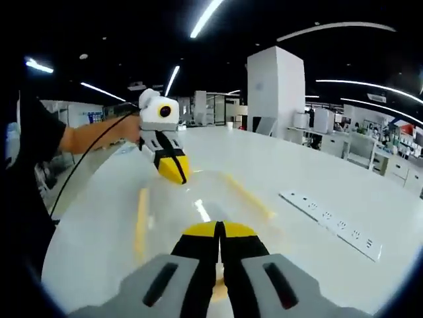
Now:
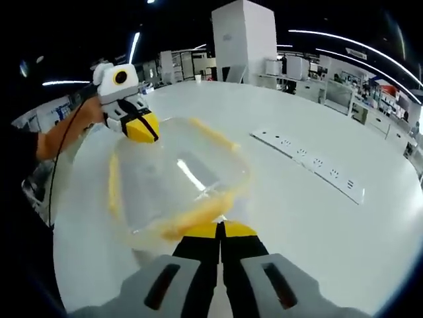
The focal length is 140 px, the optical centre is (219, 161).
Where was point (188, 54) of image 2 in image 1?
[221, 98]
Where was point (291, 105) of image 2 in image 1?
[316, 163]
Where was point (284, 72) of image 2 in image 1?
[311, 125]
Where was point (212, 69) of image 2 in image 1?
[243, 117]
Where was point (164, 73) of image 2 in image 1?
[196, 113]
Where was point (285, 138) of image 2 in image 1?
[312, 201]
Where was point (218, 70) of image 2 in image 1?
[249, 119]
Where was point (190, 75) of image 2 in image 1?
[221, 120]
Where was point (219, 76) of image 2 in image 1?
[249, 125]
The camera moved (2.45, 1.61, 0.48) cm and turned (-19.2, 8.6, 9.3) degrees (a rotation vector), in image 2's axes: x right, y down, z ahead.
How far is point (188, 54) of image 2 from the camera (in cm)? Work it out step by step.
Same point in image 1: (221, 98)
Lens distortion: too large to triangulate
Depth ≈ 515.0 cm
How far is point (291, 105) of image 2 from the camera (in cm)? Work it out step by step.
Same point in image 1: (316, 163)
Lens distortion: too large to triangulate
Depth ≈ 52.3 cm
